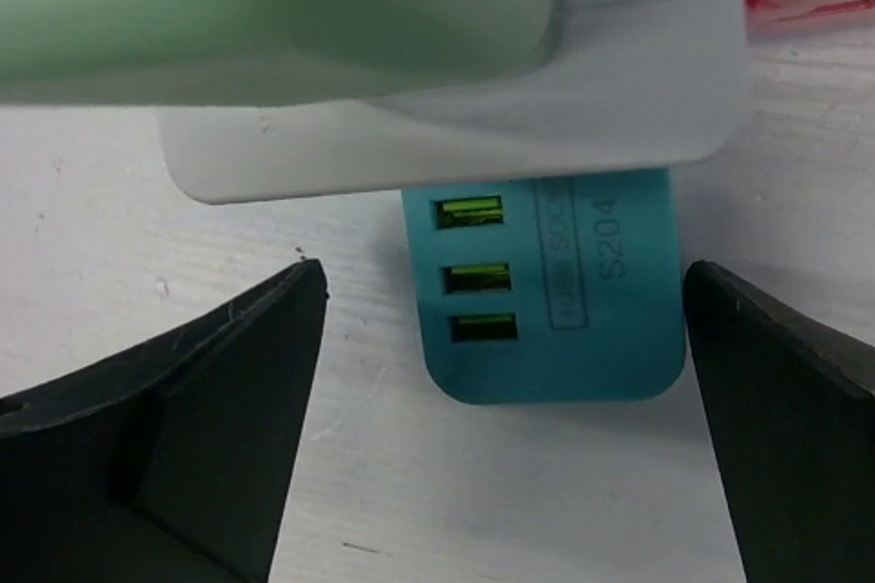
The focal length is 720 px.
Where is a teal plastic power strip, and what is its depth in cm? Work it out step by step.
Pixel: (545, 278)
Edge pixels: (418, 302), (679, 282)
Size in the image = sqrt((679 - 418)**2 + (302 - 282)**2) = 262 px
Real size ~ 4.8 cm
Depth = focal length * real size / size in the image = 720 * 4.8 / 262 = 13.2 cm
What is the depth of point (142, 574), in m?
0.077
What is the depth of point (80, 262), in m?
0.184
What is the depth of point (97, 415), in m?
0.071
